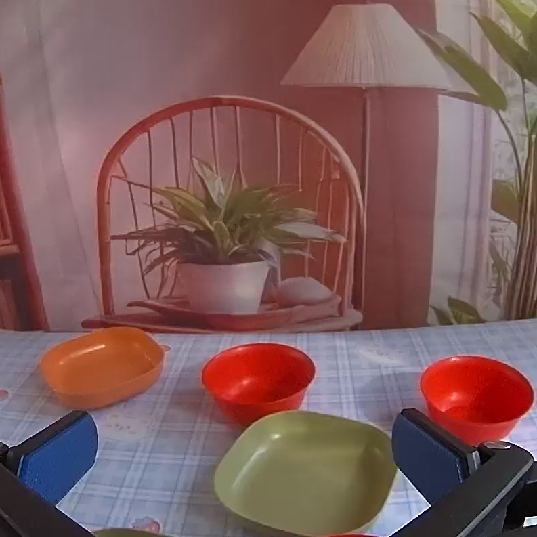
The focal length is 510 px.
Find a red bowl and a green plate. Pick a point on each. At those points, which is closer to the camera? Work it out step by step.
Red bowl: pixel (254, 380), depth ≈ 56.0 cm
Green plate: pixel (299, 473), depth ≈ 43.9 cm
Depths: 43.9 < 56.0
Closer to the camera: green plate
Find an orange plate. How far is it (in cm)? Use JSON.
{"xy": [99, 368], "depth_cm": 63.1}
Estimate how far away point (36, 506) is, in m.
0.069
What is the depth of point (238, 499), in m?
0.407
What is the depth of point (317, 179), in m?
0.718
